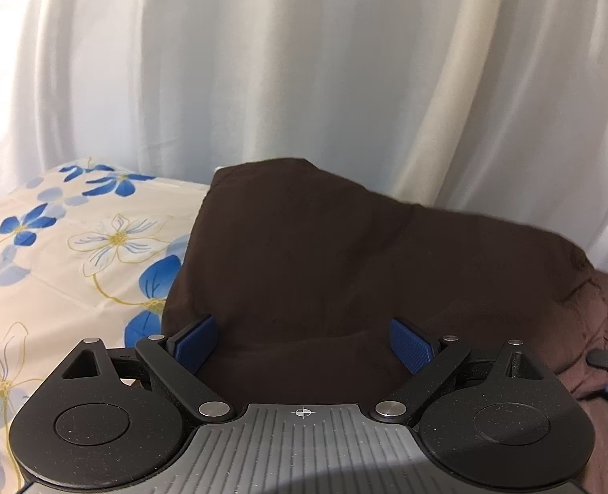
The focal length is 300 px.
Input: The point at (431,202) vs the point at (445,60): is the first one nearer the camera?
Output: Nope
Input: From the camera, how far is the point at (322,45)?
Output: 29.2 centimetres
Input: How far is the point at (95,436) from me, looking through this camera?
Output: 4.2 centimetres
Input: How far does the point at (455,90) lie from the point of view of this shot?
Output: 27.7 centimetres
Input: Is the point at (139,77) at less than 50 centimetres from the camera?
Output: Yep
